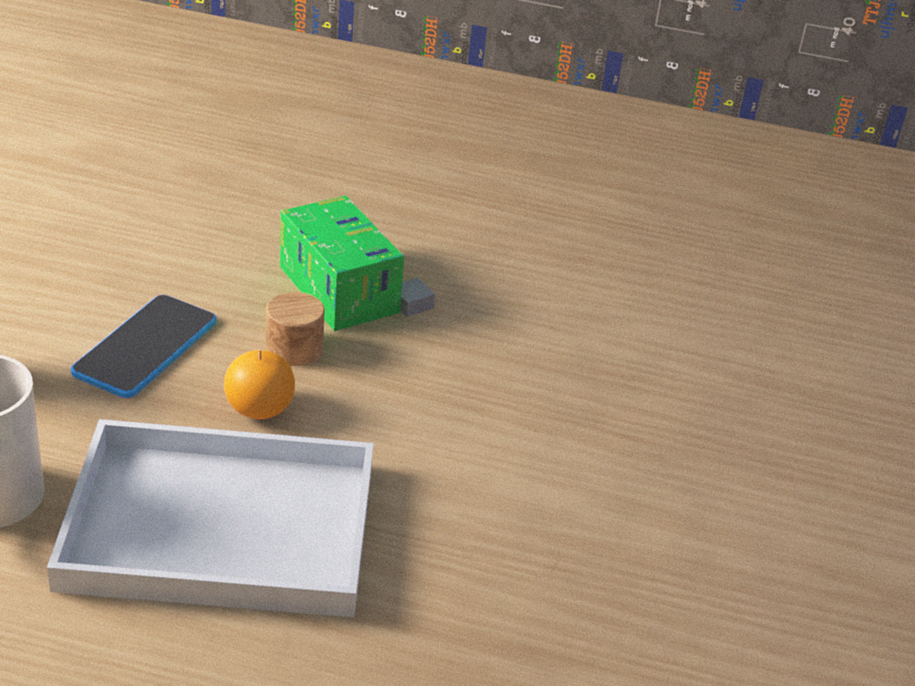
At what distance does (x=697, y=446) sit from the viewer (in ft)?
4.251

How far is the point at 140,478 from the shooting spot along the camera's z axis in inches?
47.08

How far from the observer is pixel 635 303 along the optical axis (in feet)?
4.802

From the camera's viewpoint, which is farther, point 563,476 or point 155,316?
point 155,316

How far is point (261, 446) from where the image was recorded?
1.218 m

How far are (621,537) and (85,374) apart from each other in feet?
1.613

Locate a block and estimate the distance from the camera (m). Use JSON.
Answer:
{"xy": [415, 297], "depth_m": 1.408}

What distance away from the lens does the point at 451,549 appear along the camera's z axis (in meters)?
1.166

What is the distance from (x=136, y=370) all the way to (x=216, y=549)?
231 millimetres

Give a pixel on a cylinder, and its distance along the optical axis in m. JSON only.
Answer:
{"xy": [295, 328], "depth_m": 1.308}

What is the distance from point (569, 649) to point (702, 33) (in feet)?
3.013

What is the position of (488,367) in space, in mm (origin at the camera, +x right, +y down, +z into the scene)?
(29, 22, 1360)

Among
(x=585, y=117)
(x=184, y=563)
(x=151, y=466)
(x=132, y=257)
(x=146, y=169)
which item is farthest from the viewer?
(x=585, y=117)

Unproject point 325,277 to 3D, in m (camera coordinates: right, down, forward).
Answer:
(-0.124, -0.062, 1.364)

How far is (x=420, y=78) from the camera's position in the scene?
1.813m

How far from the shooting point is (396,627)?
3.597 feet

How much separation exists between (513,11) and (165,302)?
2.150ft

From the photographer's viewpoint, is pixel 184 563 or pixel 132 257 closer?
pixel 184 563

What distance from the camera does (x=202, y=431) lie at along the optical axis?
121.3cm
